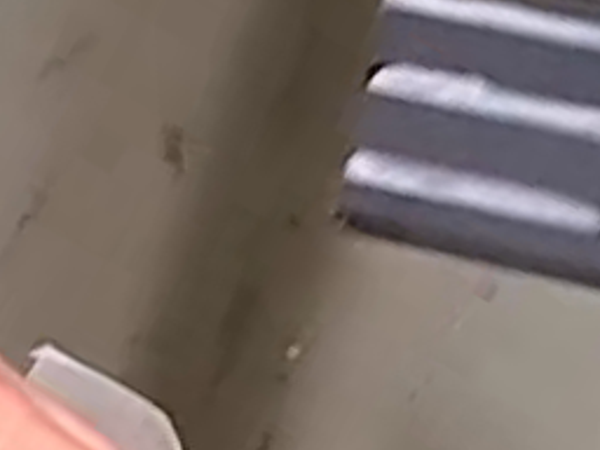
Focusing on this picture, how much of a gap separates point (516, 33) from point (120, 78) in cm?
94.5

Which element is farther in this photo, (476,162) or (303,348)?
(303,348)

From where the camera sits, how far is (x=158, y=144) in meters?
1.608

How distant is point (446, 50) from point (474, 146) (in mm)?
51

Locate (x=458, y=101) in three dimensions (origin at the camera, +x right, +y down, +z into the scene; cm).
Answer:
(7.5, -5.9, 70.0)

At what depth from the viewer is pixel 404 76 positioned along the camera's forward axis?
70.1 centimetres

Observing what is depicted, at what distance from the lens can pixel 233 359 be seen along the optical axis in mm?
1559

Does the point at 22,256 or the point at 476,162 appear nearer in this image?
the point at 476,162

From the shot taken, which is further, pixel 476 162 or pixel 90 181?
pixel 90 181

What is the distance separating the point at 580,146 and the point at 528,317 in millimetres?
886

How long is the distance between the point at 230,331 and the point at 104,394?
3.890 ft

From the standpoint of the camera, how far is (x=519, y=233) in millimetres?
689

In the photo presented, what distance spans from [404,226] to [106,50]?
3.207 feet

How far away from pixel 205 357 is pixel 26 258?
0.747ft

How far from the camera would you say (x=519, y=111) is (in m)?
0.702

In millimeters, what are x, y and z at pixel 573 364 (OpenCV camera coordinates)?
(282, 144, 1539)

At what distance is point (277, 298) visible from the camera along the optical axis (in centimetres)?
156.9

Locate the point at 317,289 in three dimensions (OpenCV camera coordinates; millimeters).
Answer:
(18, 70, 1580)

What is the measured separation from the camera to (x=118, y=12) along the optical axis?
1613mm

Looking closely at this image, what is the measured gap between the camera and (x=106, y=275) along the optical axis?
1595 millimetres

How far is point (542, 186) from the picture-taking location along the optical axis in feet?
2.269
